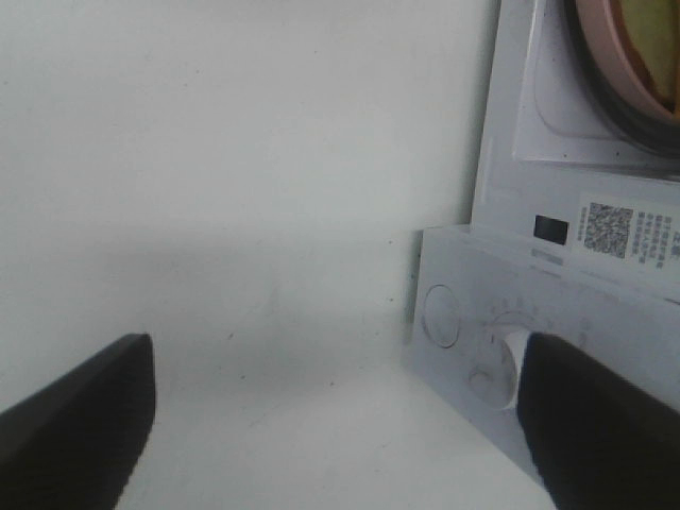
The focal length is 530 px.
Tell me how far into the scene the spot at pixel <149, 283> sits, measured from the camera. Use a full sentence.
The spot at pixel <149, 283> appears at a camera distance of 11.2 in.
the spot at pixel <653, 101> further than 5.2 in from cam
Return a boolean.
true
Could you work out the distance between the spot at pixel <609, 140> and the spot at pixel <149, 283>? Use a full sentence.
distance from the spot at pixel <609, 140> to the spot at pixel <149, 283> is roughly 11.5 in
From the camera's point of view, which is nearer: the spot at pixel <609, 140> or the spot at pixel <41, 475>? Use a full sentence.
Between the spot at pixel <609, 140> and the spot at pixel <41, 475>, the one closer to the camera is the spot at pixel <41, 475>.
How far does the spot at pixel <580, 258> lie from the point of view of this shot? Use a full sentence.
Looking through the camera, the spot at pixel <580, 258> is about 8.9 in away.
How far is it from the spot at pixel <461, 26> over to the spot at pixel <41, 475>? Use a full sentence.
The segment joining the spot at pixel <461, 26> and the spot at pixel <41, 475> has a length of 12.5 in.
